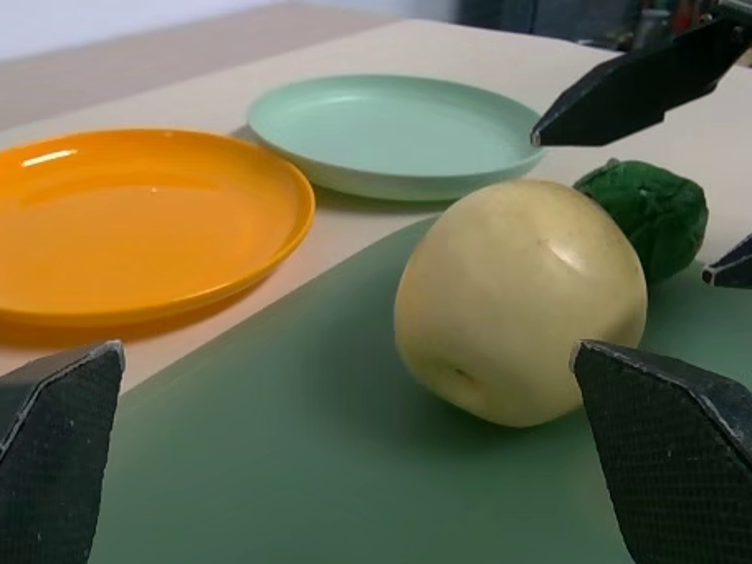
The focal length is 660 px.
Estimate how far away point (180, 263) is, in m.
0.300
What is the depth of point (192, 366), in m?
0.240
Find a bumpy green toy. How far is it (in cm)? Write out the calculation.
Location: (647, 212)
Edge pixels: (616, 159), (692, 259)
Span in the image = sqrt((692 - 616)**2 + (259 - 159)**2) = 126 px
Actual span ~ 5.1 cm
Depth = focal length * actual span / span in the image = 660 * 5.1 / 126 = 26.7 cm
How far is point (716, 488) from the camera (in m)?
0.068
